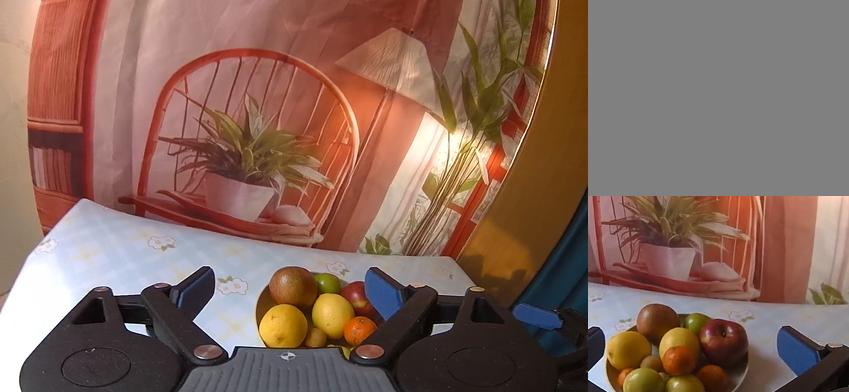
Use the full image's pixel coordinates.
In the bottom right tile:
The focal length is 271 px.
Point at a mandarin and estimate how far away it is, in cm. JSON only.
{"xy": [679, 360], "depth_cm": 30.4}
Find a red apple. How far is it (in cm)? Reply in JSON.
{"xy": [724, 342], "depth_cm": 34.0}
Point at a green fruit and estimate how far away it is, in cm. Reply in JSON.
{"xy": [696, 322], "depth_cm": 40.0}
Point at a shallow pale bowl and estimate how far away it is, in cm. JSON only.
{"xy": [742, 378], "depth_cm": 31.4}
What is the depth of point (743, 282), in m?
0.62
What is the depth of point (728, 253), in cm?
59.5
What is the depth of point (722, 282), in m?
0.63
